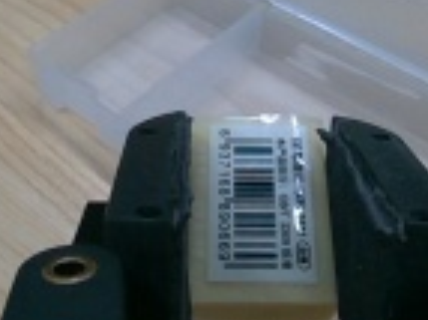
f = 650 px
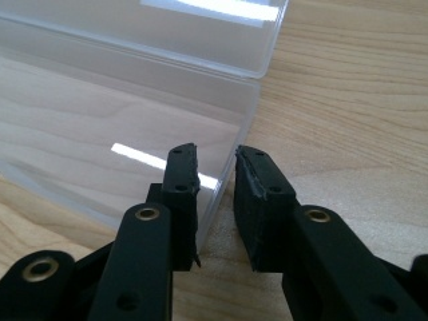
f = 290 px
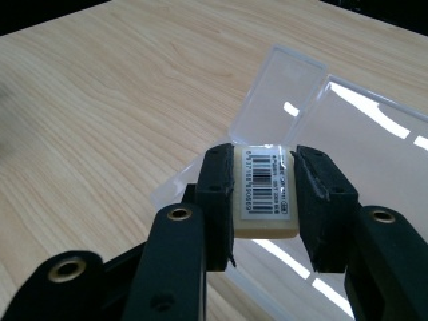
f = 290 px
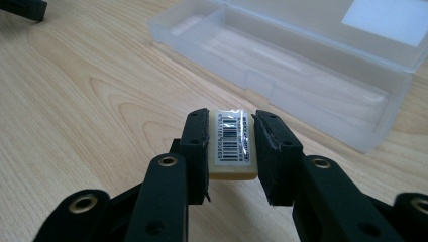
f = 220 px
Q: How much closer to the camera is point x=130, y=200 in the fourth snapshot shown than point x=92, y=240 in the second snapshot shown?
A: 39 mm
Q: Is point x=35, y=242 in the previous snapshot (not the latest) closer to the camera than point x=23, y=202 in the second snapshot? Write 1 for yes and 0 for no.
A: 0
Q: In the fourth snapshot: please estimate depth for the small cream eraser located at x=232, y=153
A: 95 mm
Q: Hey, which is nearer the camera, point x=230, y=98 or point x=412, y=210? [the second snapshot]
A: point x=412, y=210
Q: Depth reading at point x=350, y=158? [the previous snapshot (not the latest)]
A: 173 mm
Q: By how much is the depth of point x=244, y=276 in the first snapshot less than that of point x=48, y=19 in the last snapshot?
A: 161 mm
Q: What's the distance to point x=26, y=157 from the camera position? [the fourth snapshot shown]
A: 147 mm
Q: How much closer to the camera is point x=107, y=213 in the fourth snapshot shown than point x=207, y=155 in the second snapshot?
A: 64 mm
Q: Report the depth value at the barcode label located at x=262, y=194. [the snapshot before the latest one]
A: 95 mm
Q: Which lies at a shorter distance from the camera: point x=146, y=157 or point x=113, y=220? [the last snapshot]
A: point x=113, y=220
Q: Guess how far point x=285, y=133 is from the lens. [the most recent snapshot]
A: 82 mm
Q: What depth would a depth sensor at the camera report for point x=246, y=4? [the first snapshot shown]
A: 226 mm
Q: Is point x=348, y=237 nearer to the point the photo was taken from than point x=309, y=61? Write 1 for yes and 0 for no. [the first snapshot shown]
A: 1
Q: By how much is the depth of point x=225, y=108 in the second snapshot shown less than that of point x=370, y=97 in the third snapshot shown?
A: 39 mm
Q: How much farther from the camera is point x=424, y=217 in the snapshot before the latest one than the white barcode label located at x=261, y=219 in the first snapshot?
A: 55 mm
